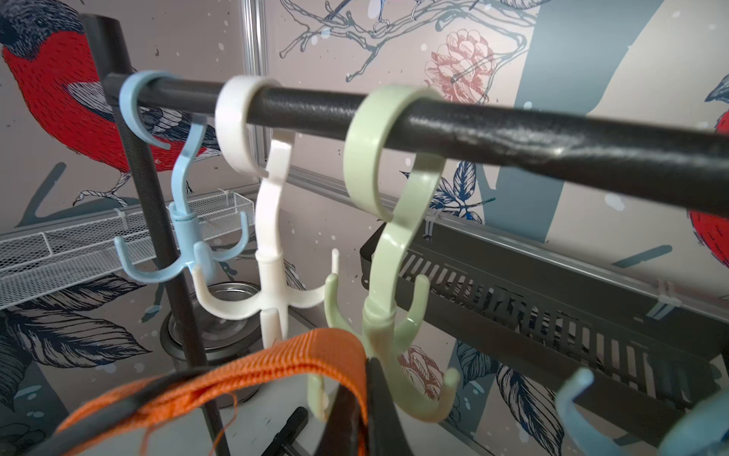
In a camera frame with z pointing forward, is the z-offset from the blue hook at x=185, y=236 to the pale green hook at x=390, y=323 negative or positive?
negative

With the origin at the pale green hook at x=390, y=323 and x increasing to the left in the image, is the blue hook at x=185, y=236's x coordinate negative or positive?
positive

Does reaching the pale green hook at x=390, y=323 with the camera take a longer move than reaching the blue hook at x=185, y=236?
no

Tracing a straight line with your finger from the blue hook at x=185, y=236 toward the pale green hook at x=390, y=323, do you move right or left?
right

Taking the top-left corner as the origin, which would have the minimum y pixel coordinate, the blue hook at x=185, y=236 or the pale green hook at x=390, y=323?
the blue hook

